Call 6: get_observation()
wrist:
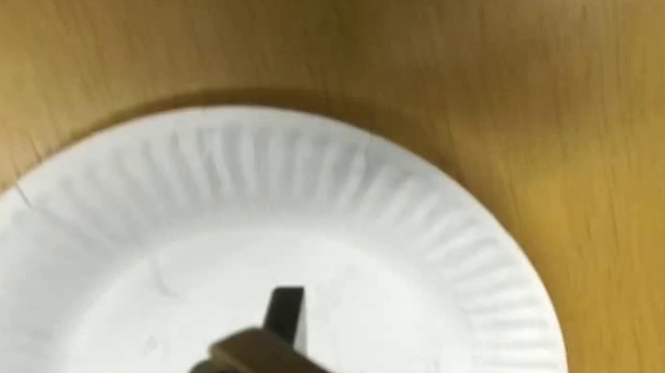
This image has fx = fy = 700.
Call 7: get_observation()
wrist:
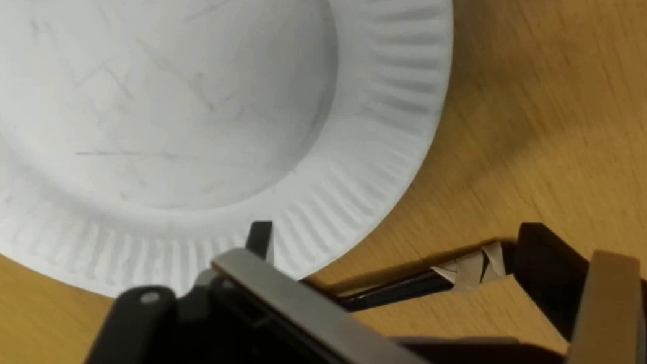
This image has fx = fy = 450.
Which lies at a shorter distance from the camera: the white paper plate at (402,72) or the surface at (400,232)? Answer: The white paper plate at (402,72)
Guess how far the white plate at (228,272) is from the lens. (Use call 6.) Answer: 0.243 meters
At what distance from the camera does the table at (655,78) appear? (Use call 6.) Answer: 0.233 meters
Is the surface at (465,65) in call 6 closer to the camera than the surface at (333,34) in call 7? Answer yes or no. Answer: No
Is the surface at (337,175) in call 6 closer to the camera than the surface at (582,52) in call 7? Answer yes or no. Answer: No
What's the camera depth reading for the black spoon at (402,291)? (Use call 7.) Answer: 0.228 meters
